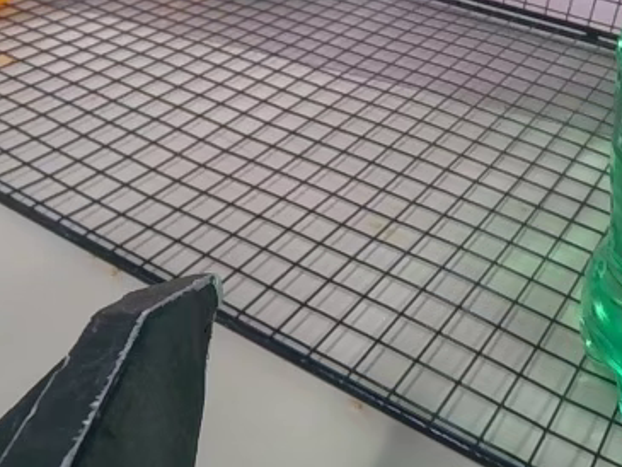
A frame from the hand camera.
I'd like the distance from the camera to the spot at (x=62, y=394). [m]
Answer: Approximately 0.068 m.
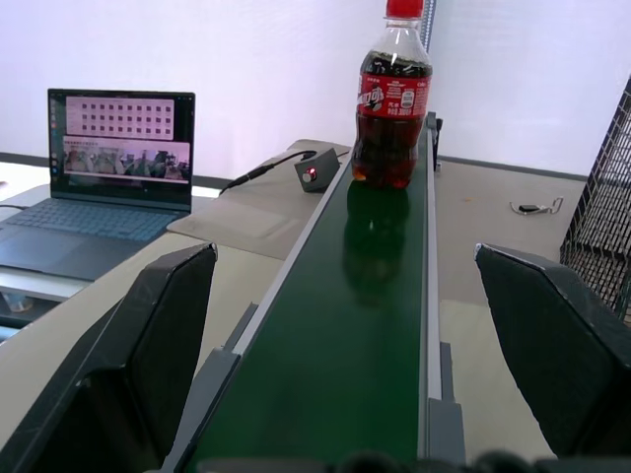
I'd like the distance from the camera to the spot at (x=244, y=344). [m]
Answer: Approximately 0.167 m.
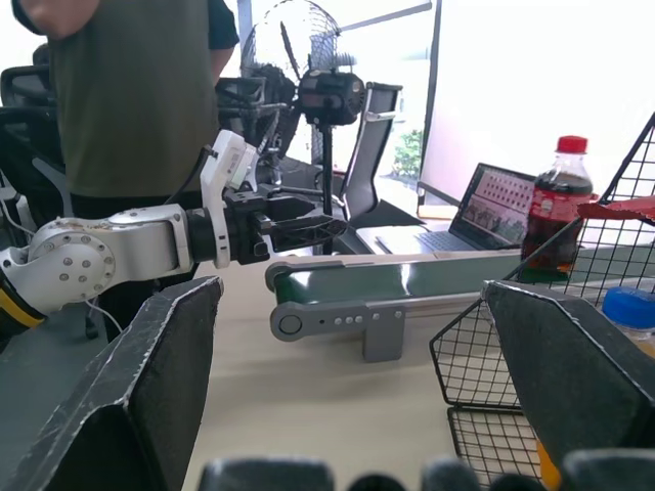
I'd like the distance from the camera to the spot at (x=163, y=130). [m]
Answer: Approximately 0.922 m.
